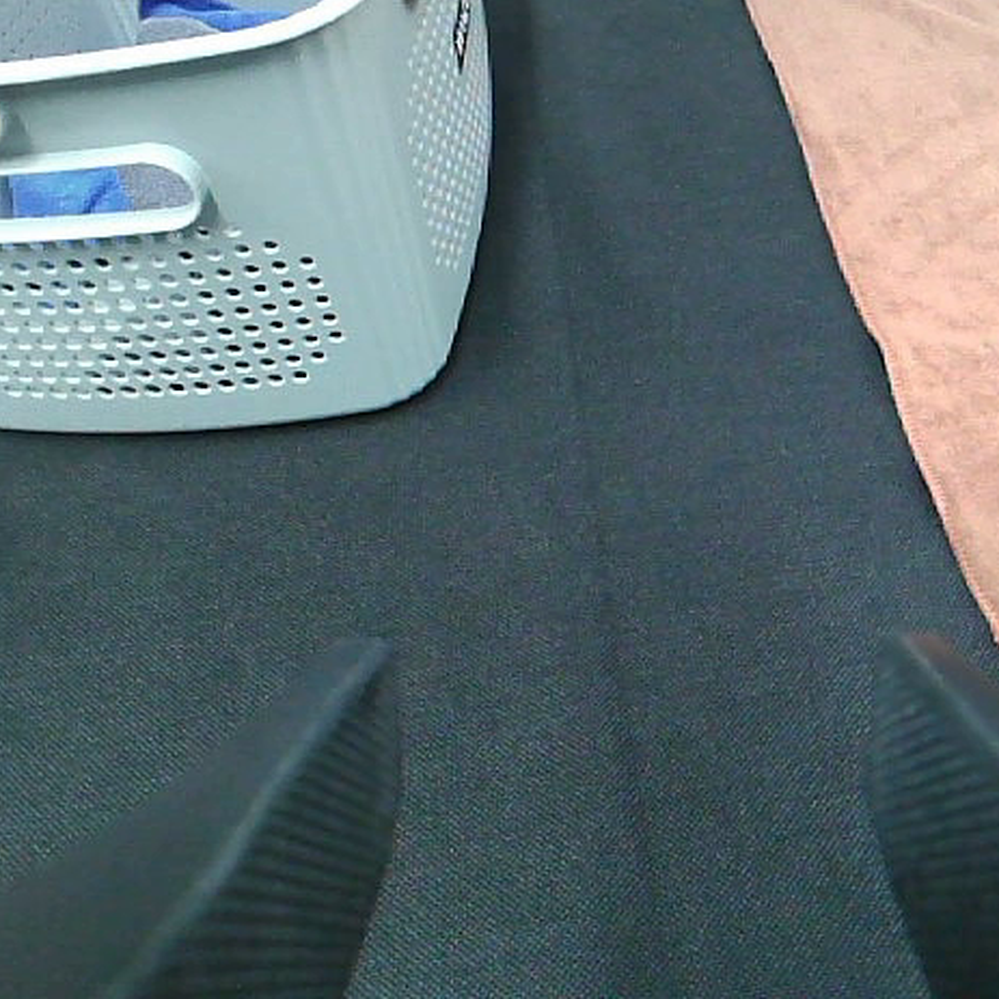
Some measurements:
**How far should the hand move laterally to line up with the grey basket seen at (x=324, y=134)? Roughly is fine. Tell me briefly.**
My estimate is 10 centimetres to the left.

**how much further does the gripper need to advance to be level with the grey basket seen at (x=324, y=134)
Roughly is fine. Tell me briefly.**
26 centimetres along the approach axis.

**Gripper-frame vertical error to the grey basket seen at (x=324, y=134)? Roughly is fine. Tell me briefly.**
4 centimetres up relative to the gripper axis.

